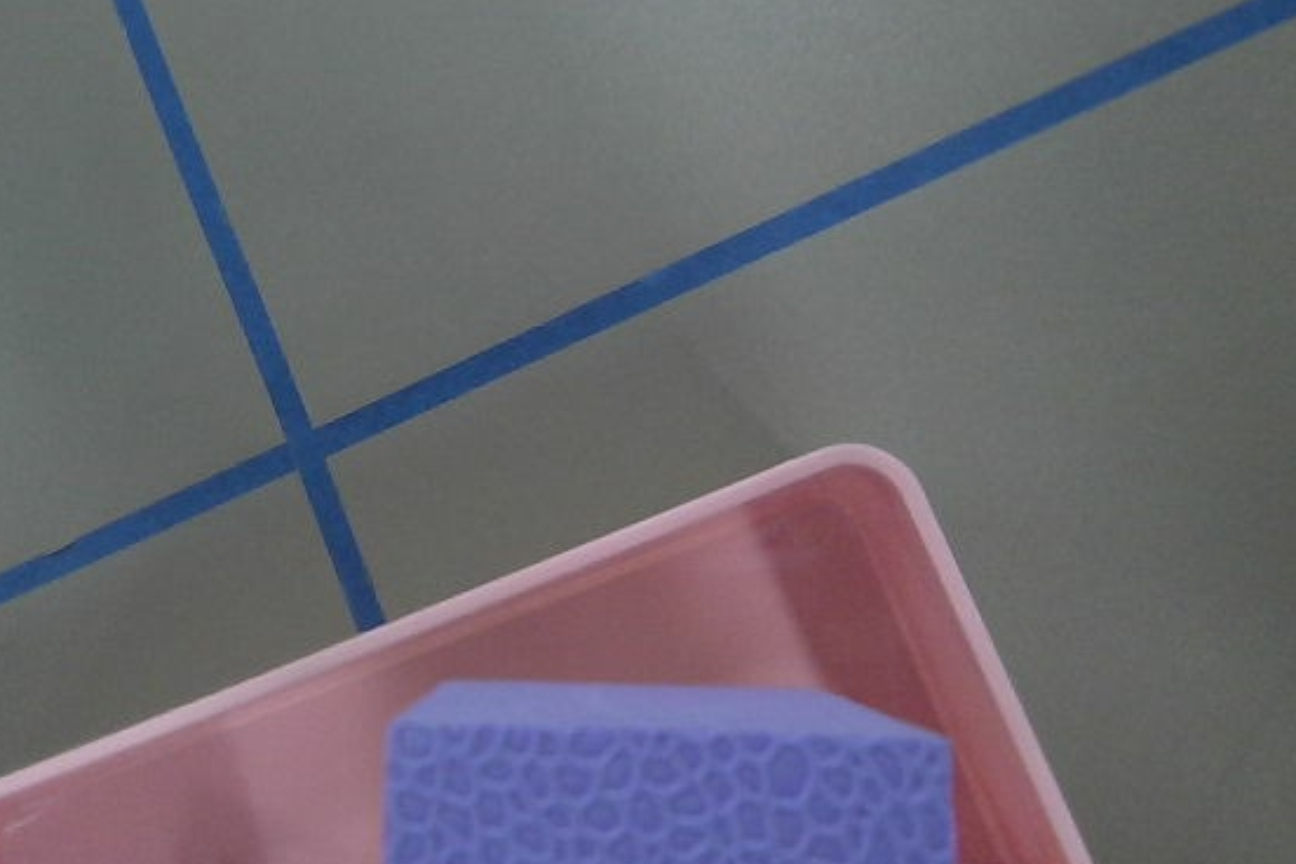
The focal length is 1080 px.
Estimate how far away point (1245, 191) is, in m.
0.299
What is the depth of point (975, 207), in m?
0.314
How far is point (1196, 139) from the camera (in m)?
0.303
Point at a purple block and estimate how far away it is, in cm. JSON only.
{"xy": [567, 820], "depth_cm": 10.4}
